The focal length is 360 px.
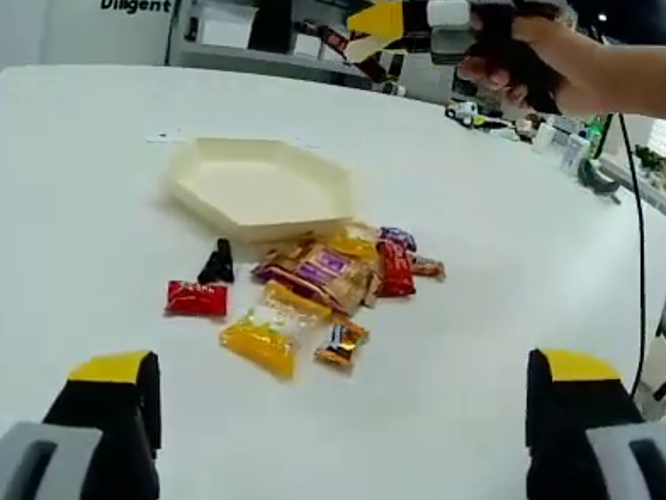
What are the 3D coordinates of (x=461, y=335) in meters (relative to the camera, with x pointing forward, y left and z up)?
(0.294, -0.110, -0.077)

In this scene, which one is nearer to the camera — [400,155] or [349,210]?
[349,210]

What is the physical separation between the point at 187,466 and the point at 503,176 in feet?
2.730

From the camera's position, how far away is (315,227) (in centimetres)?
33.2

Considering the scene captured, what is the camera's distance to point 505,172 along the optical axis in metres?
0.797

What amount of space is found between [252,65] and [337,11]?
88.1 cm

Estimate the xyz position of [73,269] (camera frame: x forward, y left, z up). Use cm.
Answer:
(23.2, 20.5, -2.3)

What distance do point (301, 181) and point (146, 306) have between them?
0.268 m

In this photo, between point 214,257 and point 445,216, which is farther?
point 445,216

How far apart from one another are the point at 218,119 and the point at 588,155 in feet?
4.046

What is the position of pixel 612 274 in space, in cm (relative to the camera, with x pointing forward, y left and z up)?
(47.3, -46.9, -6.1)

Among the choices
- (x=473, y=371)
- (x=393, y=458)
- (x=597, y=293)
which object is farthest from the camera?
(x=597, y=293)

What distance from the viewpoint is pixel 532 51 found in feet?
0.737

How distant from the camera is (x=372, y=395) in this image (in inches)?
8.91

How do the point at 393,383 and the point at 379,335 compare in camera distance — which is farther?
the point at 379,335

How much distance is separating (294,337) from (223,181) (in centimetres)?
23.3

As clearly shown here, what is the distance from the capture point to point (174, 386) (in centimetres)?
19.2

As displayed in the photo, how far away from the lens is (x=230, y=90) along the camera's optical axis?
0.785 meters

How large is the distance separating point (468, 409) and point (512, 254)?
0.917 ft

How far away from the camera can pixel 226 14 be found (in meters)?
1.866

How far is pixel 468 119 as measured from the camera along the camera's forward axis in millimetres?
1168

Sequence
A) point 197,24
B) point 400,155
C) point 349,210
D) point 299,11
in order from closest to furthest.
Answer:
point 349,210 → point 400,155 → point 197,24 → point 299,11

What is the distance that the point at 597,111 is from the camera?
22.2 cm
